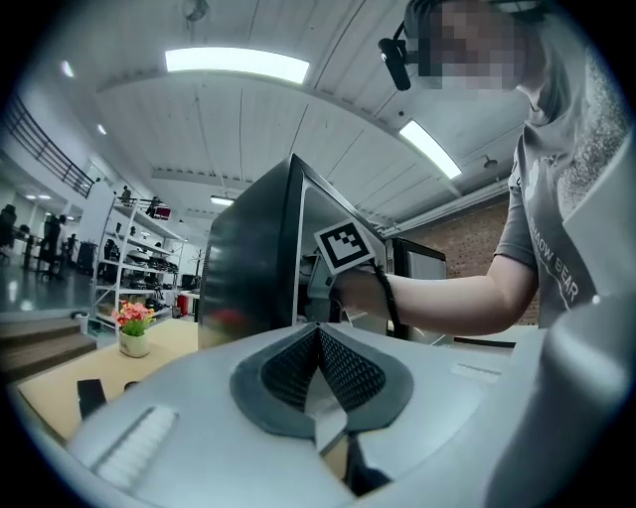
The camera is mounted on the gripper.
The spot at (195, 178) has a depth from the camera of 2.1 m.
Straight-line distance, the spot at (195, 178) to the spot at (253, 282): 3.2 m.
The range from the camera to the spot at (208, 148) is 1.6 m.
The distance of the spot at (418, 137) from the spot at (190, 206) is about 4.5 m.
